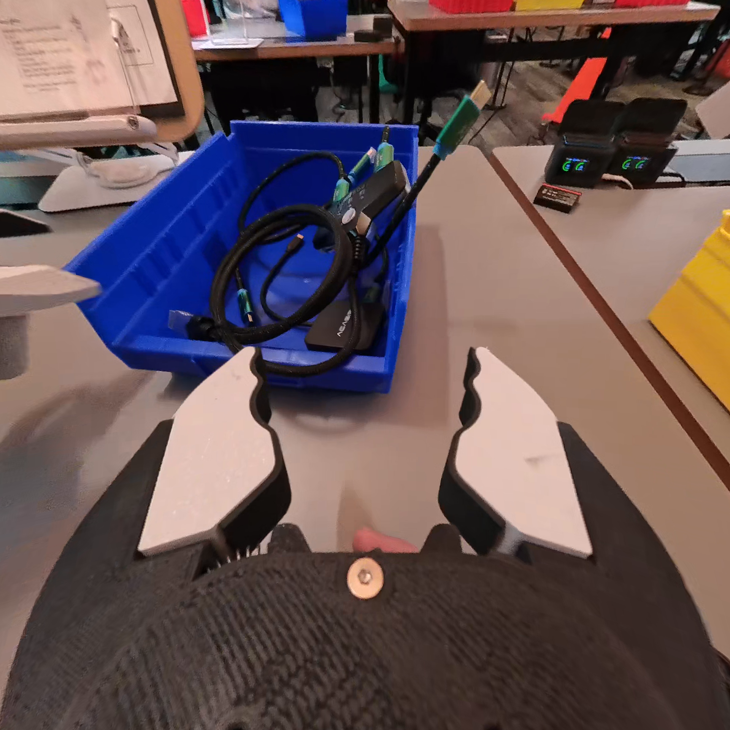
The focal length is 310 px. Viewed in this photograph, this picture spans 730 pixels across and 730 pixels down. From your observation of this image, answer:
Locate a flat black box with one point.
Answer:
[347, 324]

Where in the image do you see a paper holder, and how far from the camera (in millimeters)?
[91,118], 340 millimeters

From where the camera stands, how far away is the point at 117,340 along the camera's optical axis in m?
0.219

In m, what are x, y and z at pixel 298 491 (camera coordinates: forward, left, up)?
(0.209, 0.045, -0.086)

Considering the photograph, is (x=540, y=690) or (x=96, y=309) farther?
(x=96, y=309)

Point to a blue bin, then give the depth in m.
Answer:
[165,253], 0.259 m

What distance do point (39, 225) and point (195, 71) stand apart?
282 millimetres

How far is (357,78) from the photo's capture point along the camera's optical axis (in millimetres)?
1334

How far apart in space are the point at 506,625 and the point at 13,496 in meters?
0.313

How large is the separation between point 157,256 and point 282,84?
157.2 cm

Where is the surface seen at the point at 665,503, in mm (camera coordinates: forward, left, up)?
(201, -197, -91)

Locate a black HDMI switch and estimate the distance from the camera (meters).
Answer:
[379,189], 0.235 meters

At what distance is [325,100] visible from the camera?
7.693 feet

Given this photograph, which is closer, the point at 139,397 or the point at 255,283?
the point at 139,397

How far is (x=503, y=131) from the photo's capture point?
8.352 feet

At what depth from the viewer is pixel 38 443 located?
23.2 centimetres

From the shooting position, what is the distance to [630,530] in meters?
0.060

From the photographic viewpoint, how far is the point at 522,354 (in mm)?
276

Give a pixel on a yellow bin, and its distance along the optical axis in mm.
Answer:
(699, 312), 253 mm

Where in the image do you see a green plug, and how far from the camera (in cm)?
(458, 122), 19.1 cm

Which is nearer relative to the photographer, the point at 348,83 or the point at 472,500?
the point at 472,500

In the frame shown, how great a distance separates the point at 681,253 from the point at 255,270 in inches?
19.77

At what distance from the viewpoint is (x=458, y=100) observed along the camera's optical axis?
2995 mm
